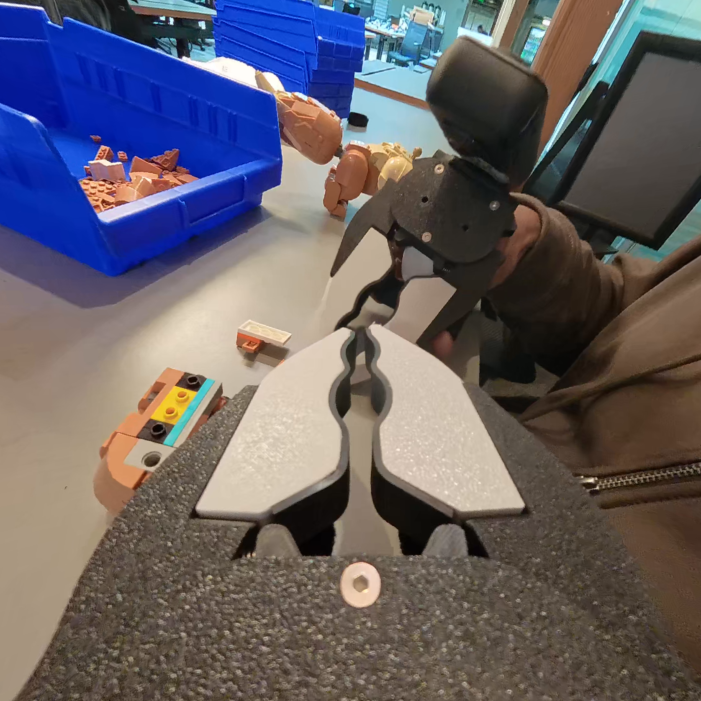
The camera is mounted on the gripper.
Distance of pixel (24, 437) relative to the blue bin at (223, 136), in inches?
12.8 in

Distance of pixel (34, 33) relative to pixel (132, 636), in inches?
22.5 in

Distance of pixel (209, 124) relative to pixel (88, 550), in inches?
15.1 in

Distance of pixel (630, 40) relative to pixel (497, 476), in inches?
222.0 in

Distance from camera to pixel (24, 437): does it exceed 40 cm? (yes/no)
no

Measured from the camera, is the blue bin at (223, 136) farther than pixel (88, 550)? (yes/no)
yes

